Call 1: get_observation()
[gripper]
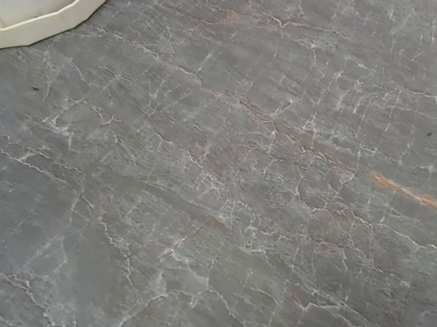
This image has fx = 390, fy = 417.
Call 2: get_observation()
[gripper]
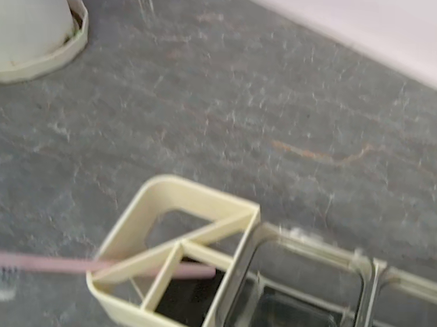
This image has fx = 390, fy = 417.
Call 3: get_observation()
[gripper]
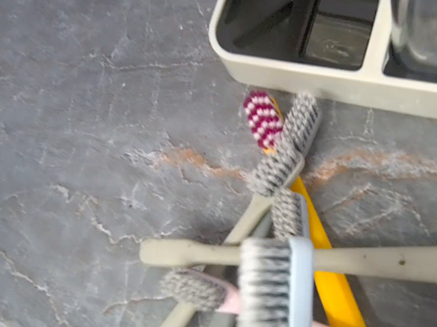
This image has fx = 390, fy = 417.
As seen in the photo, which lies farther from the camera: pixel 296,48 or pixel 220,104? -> pixel 220,104
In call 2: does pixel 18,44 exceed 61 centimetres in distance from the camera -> no
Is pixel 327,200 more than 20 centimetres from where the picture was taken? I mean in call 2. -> yes
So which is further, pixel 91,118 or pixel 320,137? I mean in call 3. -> pixel 91,118
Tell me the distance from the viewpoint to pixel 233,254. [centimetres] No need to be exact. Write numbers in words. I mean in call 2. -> twenty-three centimetres
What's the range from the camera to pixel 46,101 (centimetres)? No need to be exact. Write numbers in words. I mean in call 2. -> forty-eight centimetres
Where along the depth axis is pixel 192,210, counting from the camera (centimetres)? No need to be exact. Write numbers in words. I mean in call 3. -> seventeen centimetres
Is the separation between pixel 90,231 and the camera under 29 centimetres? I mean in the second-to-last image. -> no
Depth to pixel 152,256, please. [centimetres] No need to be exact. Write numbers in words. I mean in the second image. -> twenty-three centimetres
